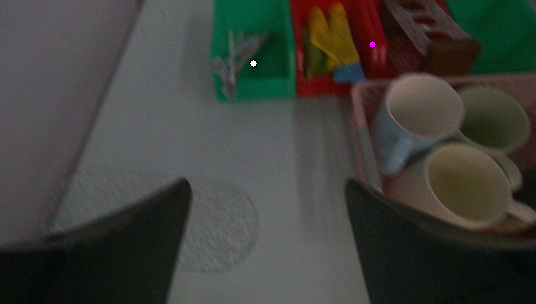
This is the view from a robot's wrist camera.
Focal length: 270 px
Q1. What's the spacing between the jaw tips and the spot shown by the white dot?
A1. 378mm

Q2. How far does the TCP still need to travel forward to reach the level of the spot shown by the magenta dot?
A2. 287mm

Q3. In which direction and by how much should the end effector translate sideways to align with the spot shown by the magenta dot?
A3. right by 150mm

